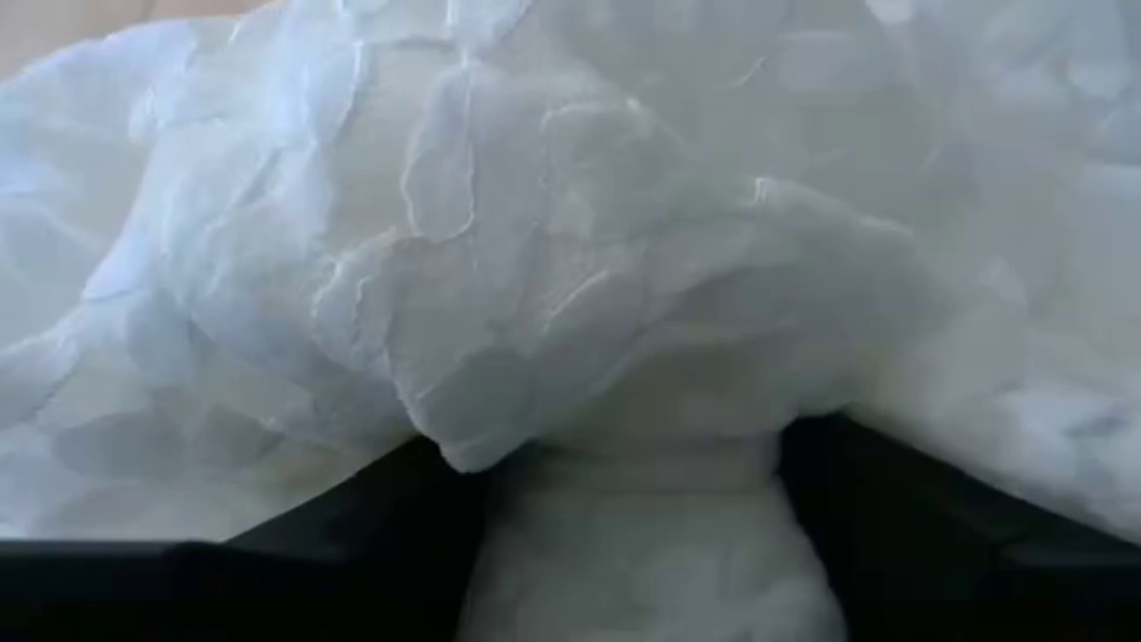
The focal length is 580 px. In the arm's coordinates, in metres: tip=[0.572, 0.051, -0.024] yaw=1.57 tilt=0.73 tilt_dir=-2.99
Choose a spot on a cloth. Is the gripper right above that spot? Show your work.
Cloth: pixel (589, 268)
Spot straight below the gripper: (628, 428)
Offset right in the image ~ -0.003 m
Offset up in the image ~ 0.012 m
Image right, in the arm's axes = (cos(yaw), sin(yaw)) = (cos(1.57), sin(1.57)) = (0.001, 1.000)
Image up, in the arm's axes = (-sin(yaw), cos(yaw)) = (-1.000, 0.001)
Move = offset right * image right + offset up * image up = -0.003 * (0.001, 1.000) + 0.012 * (-1.000, 0.001) = (-0.012, -0.003) m
Goal = tip + move = (0.572, 0.051) + (-0.012, -0.003) = (0.560, 0.048) m
Distance to move = sqrt((-0.012)**2 + (-0.003)**2) = 0.012 m
Lined up (within 0.02 m)? 0.012 < 0.02, so yes
